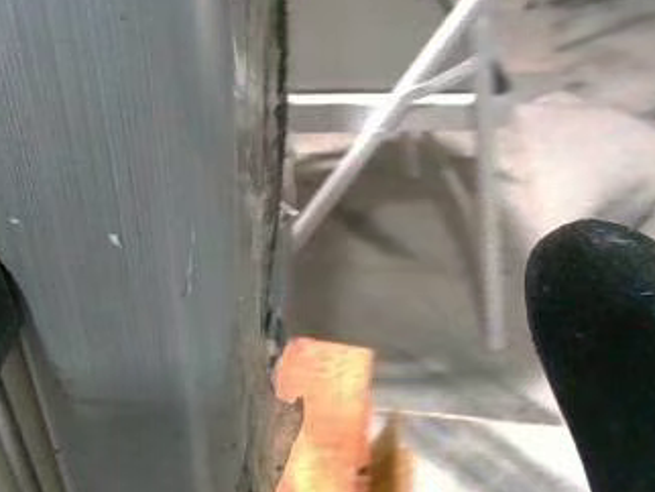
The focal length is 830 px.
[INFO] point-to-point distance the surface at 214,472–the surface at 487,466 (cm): 93.8
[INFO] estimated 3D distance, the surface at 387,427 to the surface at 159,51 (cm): 94.9
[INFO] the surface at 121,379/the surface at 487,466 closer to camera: surface at 121,379
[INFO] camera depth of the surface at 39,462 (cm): 12.1
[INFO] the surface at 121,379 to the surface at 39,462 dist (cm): 2.6
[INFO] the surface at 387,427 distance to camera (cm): 99.4
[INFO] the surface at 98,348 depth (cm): 10.2
